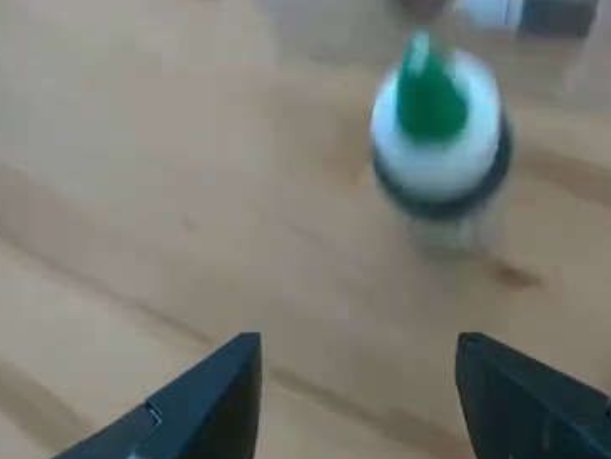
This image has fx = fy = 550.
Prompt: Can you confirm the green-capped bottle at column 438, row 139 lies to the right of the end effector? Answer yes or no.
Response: yes

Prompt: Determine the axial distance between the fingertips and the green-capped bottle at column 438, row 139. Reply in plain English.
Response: The approach depth from the fingertips to the green-capped bottle at column 438, row 139 is about 21 mm.

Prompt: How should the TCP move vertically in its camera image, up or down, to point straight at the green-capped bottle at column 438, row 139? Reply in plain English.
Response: In the wrist camera image, pointing straight at the green-capped bottle at column 438, row 139 requires the gripper to move up.

